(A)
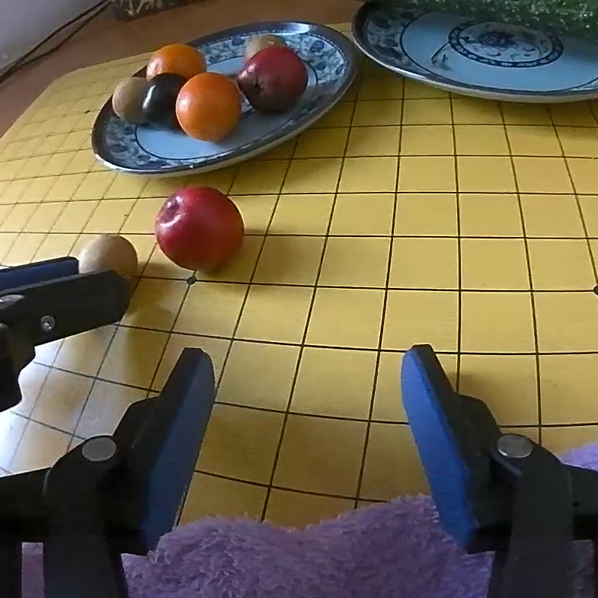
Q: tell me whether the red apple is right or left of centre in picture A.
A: left
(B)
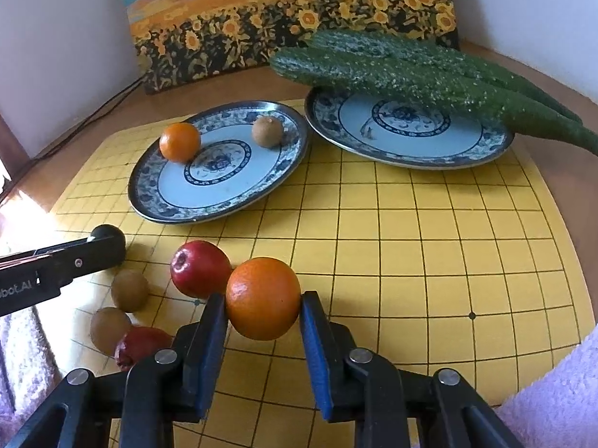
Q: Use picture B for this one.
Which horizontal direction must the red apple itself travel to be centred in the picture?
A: right
